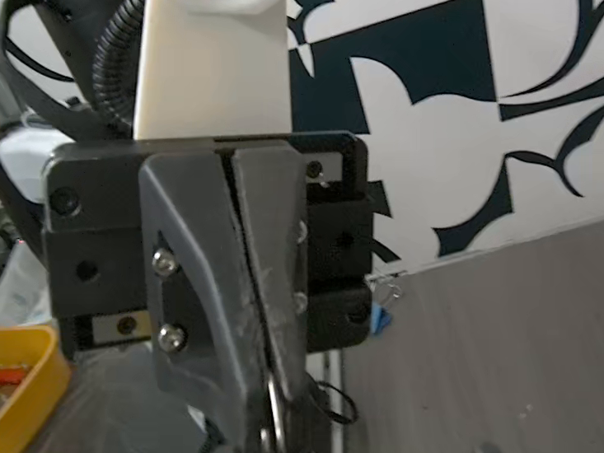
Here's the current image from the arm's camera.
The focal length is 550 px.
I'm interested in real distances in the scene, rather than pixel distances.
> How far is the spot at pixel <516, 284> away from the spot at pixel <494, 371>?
I get 11.8 cm.
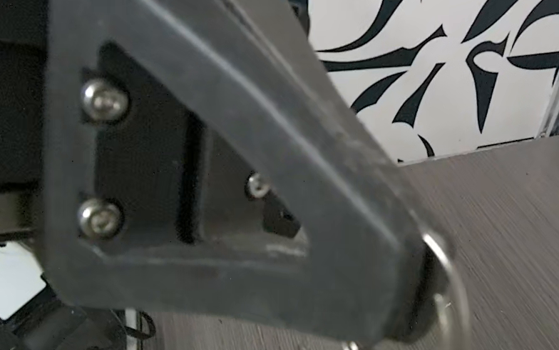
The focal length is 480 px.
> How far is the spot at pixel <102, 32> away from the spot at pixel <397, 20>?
I get 64.1 cm.
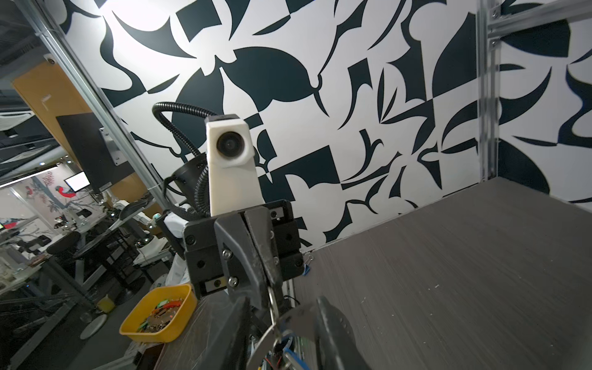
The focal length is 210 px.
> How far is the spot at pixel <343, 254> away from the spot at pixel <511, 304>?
I get 35.8 cm.
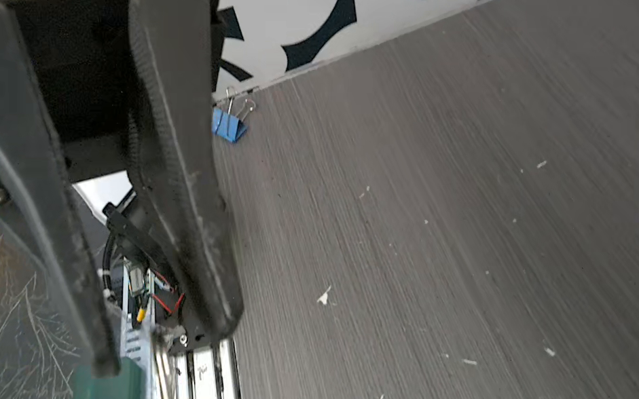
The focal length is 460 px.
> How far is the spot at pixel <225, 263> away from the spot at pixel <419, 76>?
I get 58.1 cm.
